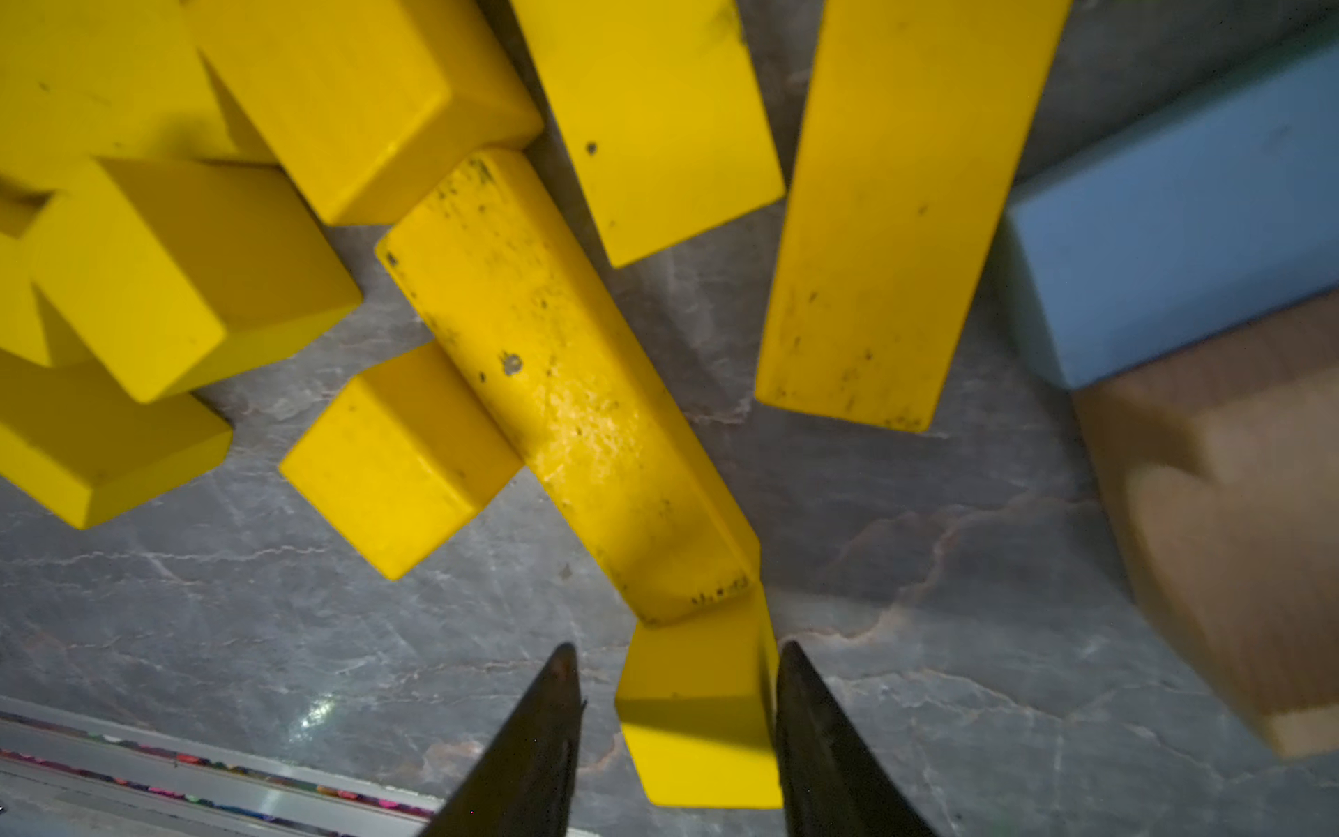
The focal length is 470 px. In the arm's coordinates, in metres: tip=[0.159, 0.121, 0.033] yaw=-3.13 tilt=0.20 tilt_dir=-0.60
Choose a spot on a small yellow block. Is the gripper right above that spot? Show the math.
Small yellow block: pixel (697, 718)
Going straight down, the gripper lands at: (675, 675)
Error right in the picture ≈ 0.005 m
Error up in the picture ≈ 0.000 m
Picture right, in the arm's axes = (cos(yaw), sin(yaw)) = (cos(-3.13), sin(-3.13)) = (-1.000, -0.012)
Picture up, in the arm's axes = (-sin(yaw), cos(yaw)) = (0.012, -1.000)
Move = error right × picture right + error up × picture up = 0.005 × (-1.000, -0.012) + 0.000 × (0.012, -1.000) = (-0.005, 0.000) m
Goal = tip + move = (0.159, 0.121) + (-0.005, 0.000) = (0.154, 0.121) m
Length of the move = √((-0.005)² + 0.000²) = 0.005 m
Lined up (within 0.02 m)? 0.005 < 0.02, so yes
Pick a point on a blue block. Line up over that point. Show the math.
Blue block: pixel (1174, 217)
Going straight down, the gripper lands at: (675, 675)
Error right in the picture ≈ 0.066 m
Error up in the picture ≈ 0.081 m
Picture right, in the arm's axes = (cos(yaw), sin(yaw)) = (cos(-3.13), sin(-3.13)) = (-1.000, -0.012)
Picture up, in the arm's axes = (-sin(yaw), cos(yaw)) = (0.012, -1.000)
Move = error right × picture right + error up × picture up = 0.066 × (-1.000, -0.012) + 0.081 × (0.012, -1.000) = (-0.065, -0.082) m
Goal = tip + move = (0.159, 0.121) + (-0.065, -0.082) = (0.094, 0.039) m
Length of the move = √((-0.065)² + (-0.082)²) = 0.105 m
Lined up to begin with (within 0.02 m)? 0.105 ≥ 0.02, so no
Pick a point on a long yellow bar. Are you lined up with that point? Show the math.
Long yellow bar: pixel (565, 392)
Going straight down, the gripper lands at: (675, 675)
Error right in the picture ≈ -0.022 m
Error up in the picture ≈ 0.052 m
Picture right, in the arm's axes = (cos(yaw), sin(yaw)) = (cos(-3.13), sin(-3.13)) = (-1.000, -0.012)
Picture up, in the arm's axes = (-sin(yaw), cos(yaw)) = (0.012, -1.000)
Move = error right × picture right + error up × picture up = -0.022 × (-1.000, -0.012) + 0.052 × (0.012, -1.000) = (0.023, -0.052) m
Goal = tip + move = (0.159, 0.121) + (0.023, -0.052) = (0.182, 0.069) m
Length of the move = √(0.023² + (-0.052)²) = 0.057 m
Lined up (within 0.02 m)? 0.057 ≥ 0.02, so no
